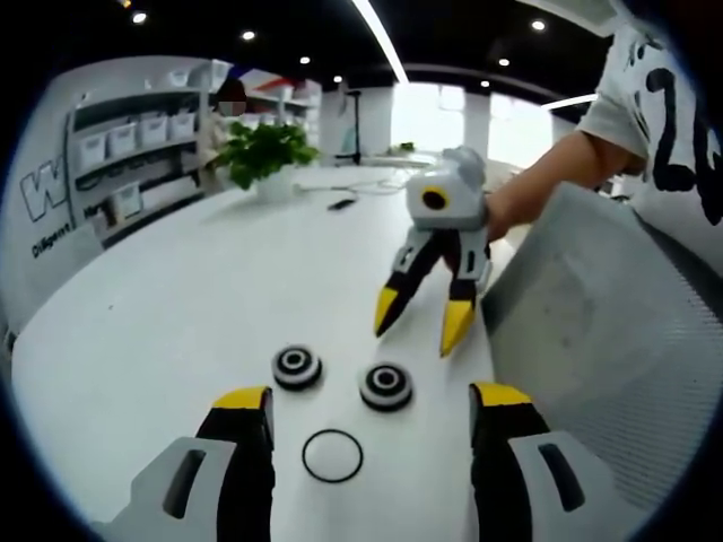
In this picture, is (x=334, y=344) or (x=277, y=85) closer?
(x=334, y=344)

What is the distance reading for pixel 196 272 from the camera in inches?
13.84

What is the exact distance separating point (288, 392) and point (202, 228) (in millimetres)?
616

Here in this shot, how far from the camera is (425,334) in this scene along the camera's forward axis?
0.798 ft

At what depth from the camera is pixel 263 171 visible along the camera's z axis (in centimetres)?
66.9

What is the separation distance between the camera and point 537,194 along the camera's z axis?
0.252 m

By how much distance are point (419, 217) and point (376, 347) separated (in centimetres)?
14.0

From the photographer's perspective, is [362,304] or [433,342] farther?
[362,304]

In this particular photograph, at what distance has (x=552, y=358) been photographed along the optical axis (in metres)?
0.168

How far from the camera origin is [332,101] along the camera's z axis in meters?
3.930

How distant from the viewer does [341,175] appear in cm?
128.1

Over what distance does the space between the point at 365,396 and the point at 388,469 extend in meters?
0.060

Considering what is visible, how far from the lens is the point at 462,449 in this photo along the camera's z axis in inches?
5.24

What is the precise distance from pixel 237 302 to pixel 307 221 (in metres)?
0.320

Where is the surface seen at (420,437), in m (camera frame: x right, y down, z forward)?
(0.040, 0.120, 0.147)

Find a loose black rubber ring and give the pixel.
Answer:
(332, 456)

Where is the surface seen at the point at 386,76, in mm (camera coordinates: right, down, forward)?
(394, -4091, 3643)

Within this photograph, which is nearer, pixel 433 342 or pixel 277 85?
pixel 433 342
